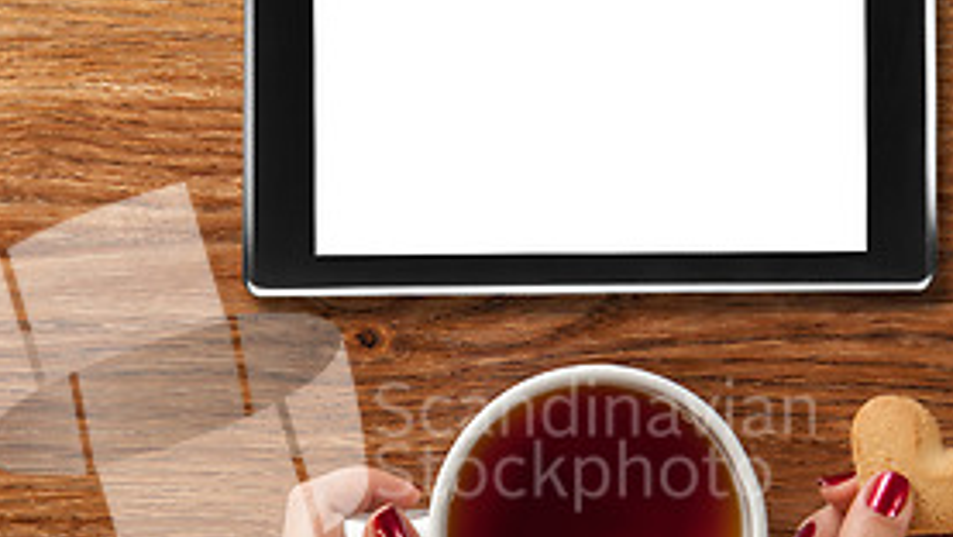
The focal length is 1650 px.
measured depth of the heart-shaped cookie near <927, 466>	45.4 centimetres
the point at <896, 1> distance from viewpoint	48.4 centimetres
the black tablet near <590, 87> depth value	48.5 centimetres
